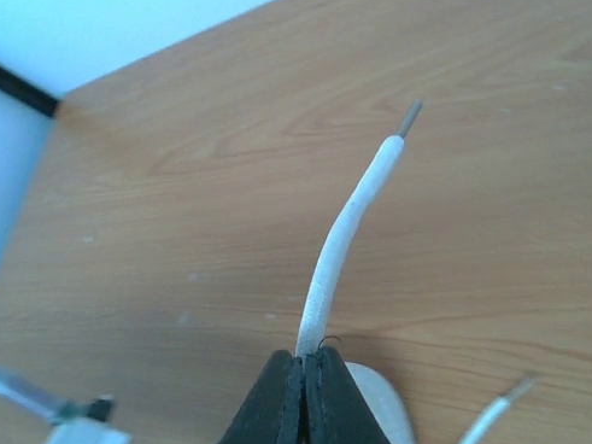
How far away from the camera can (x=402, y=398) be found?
305 millimetres

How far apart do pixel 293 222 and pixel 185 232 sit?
0.14 m

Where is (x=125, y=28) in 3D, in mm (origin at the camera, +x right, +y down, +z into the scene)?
(-236, -269, 644)

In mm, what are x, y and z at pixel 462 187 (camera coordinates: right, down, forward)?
(118, -25, 334)

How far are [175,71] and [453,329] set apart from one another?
494 mm

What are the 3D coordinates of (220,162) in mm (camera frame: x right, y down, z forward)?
(-80, -63, 498)

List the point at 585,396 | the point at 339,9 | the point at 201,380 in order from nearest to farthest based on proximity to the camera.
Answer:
the point at 585,396 → the point at 201,380 → the point at 339,9

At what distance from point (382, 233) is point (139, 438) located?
278mm

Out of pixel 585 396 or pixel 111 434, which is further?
pixel 585 396

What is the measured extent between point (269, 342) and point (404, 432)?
132 millimetres

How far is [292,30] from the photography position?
1.686 ft

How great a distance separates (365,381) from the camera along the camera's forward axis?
0.29 m

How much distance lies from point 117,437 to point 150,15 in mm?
569

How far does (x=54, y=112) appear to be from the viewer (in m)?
0.83

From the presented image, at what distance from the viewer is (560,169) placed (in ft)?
0.99

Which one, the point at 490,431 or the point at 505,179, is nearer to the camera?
the point at 490,431

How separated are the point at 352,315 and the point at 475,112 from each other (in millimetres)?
177

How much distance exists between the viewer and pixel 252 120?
0.49m

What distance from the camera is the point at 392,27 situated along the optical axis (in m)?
0.43

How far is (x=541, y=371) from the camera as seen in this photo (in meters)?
0.27

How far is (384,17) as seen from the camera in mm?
442

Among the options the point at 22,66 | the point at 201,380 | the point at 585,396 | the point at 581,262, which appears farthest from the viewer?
the point at 22,66

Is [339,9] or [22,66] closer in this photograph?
[339,9]
